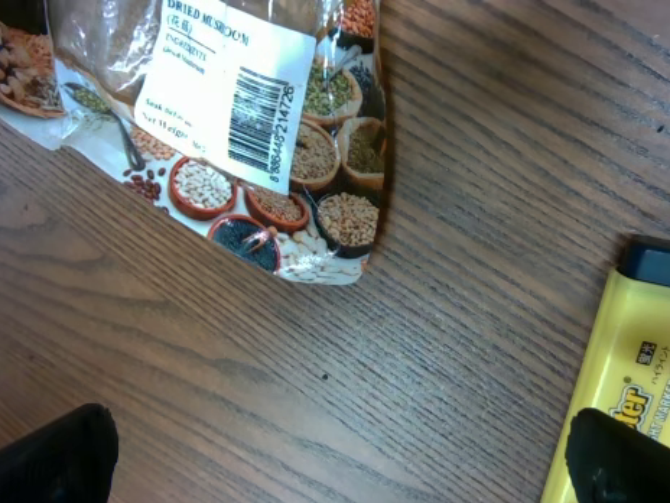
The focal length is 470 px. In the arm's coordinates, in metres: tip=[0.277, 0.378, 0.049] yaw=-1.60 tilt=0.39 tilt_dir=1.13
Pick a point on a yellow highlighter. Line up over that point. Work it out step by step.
Yellow highlighter: at (669, 304)
Going straight down, the gripper lands at: (408, 324)
Error right in the image ≈ 0.062 m
Error up in the image ≈ 0.022 m
Image right, in the arm's axes = (cos(yaw), sin(yaw)) = (cos(-1.60), sin(-1.60)) = (-0.029, -1.000)
Image up, in the arm's axes = (-sin(yaw), cos(yaw)) = (1.000, -0.029)
Move = error right × image right + error up × image up = 0.062 × (-0.029, -1.000) + 0.022 × (1.000, -0.029) = (0.020, -0.063) m
New position = tip + move = (0.277, 0.378) + (0.020, -0.063) = (0.297, 0.315) m
Distance to move = √(0.020² + (-0.063)²) = 0.066 m
Lined up to begin with (within 0.02 m)? 0.066 ≥ 0.02, so no
